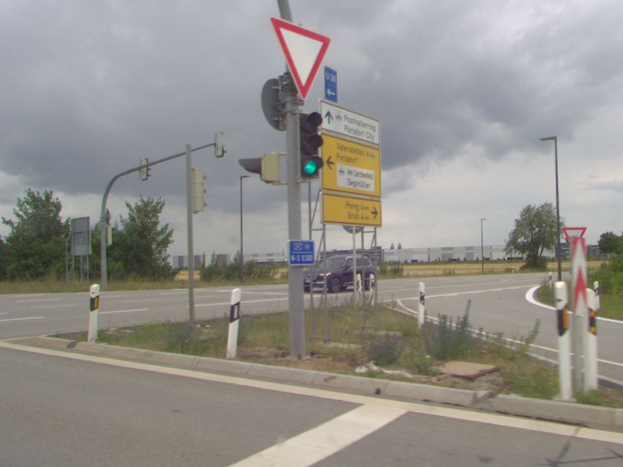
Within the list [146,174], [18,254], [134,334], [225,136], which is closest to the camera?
[134,334]

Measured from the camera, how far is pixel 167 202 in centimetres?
3991

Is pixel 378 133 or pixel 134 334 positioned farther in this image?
pixel 378 133

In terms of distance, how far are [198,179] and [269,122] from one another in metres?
4.63

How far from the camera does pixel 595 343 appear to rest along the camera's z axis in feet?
17.5

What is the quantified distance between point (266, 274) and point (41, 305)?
27.8m

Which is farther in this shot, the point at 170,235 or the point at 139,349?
the point at 170,235

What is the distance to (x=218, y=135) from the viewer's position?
78.1 ft

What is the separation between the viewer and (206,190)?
1249 cm

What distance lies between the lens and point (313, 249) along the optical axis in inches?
314

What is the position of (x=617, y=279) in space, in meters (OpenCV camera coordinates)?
(15.59, 2.22, 26.11)

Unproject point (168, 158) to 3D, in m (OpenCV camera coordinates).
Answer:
(-6.59, -3.31, 25.79)

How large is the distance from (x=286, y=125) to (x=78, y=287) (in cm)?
2285

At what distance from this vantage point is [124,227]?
3909 centimetres

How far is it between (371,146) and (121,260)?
96.8 ft

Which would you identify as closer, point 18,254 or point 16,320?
point 16,320

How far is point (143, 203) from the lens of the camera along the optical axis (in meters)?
39.0

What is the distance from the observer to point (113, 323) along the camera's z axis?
43.3 feet

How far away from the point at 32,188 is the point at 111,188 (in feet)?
49.7

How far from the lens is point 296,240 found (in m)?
7.79

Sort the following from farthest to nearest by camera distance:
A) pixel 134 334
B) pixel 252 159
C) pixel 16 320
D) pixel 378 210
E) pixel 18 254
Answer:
pixel 18 254 → pixel 16 320 → pixel 378 210 → pixel 134 334 → pixel 252 159

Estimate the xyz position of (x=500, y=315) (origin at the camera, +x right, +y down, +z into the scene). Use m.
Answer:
(5.57, 2.33, 15.38)

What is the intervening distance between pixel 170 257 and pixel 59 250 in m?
7.31
